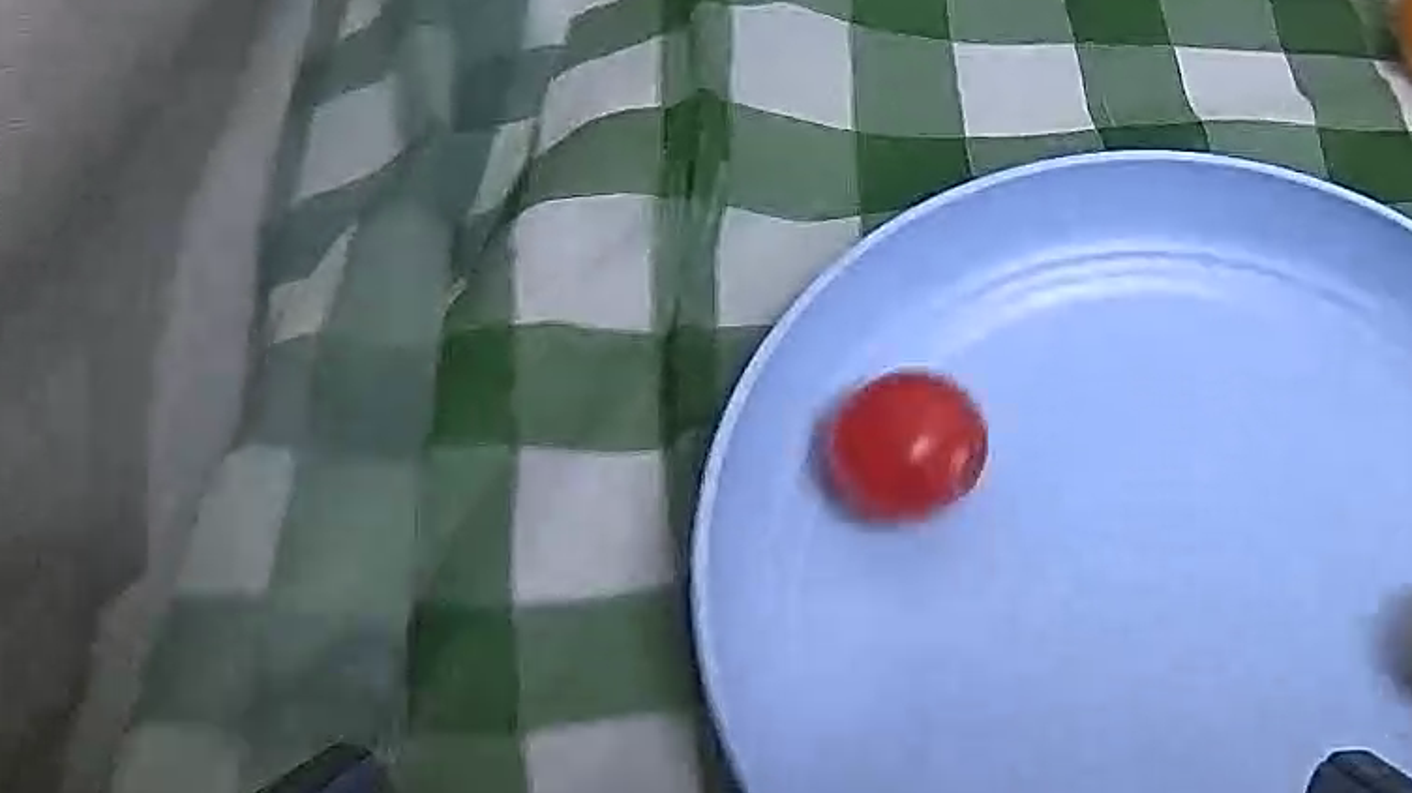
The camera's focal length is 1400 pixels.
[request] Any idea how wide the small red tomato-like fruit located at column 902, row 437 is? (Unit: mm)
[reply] I'd say 32mm.
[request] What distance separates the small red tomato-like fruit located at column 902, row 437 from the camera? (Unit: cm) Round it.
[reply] About 27cm from the camera.
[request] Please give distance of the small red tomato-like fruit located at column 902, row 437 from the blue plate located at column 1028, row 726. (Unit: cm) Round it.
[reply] ~6cm
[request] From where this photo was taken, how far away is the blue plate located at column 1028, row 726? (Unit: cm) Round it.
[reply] Depth: 26cm.
